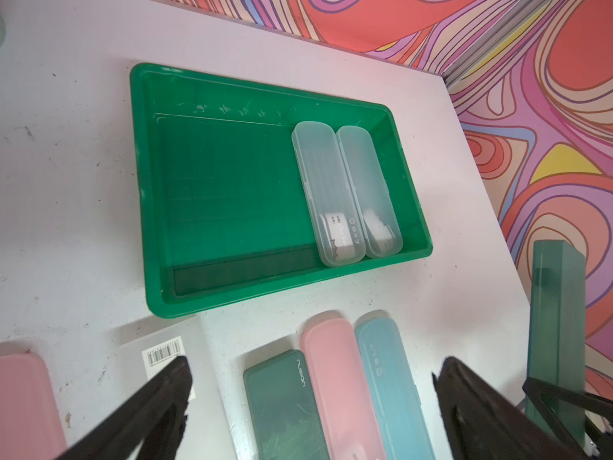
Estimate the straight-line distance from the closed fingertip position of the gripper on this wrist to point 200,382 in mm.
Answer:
204

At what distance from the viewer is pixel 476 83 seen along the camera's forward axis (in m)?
0.66

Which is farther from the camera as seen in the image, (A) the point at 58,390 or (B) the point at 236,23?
(B) the point at 236,23

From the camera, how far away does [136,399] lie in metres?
0.07

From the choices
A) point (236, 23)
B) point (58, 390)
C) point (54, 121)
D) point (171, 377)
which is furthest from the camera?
point (236, 23)

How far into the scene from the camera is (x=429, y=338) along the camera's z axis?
1.364 feet

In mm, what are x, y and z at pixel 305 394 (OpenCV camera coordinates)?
(0, 171, 289)

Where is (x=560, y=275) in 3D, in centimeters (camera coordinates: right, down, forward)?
(29.0, 4.9, 28.5)

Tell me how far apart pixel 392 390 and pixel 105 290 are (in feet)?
1.17

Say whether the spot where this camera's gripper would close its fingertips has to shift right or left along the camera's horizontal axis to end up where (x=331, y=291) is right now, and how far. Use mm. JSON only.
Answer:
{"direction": "right", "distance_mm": 33}

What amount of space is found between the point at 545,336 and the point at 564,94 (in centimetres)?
52.3

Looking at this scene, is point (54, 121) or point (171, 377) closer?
point (171, 377)

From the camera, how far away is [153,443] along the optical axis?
0.268 ft

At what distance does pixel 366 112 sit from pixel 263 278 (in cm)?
29.7

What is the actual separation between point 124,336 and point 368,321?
0.29 m

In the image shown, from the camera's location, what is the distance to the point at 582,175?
50.6cm

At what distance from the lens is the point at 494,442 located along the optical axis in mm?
65

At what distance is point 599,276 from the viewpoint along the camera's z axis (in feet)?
1.65

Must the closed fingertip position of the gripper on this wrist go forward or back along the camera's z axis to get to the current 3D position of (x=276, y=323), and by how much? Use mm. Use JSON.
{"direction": "forward", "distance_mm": 223}

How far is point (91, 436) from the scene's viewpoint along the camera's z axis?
6.3 cm

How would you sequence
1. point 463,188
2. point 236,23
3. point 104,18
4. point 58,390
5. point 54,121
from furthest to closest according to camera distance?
point 463,188
point 236,23
point 104,18
point 54,121
point 58,390

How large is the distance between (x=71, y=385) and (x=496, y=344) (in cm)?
62.4

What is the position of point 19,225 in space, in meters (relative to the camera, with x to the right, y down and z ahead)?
(-0.264, -0.004, 0.244)

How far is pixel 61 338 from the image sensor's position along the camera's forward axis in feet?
0.77

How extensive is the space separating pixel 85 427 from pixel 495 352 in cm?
59.8

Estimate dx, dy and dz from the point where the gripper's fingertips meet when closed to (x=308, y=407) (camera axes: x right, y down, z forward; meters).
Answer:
(0.000, 0.134, 0.191)
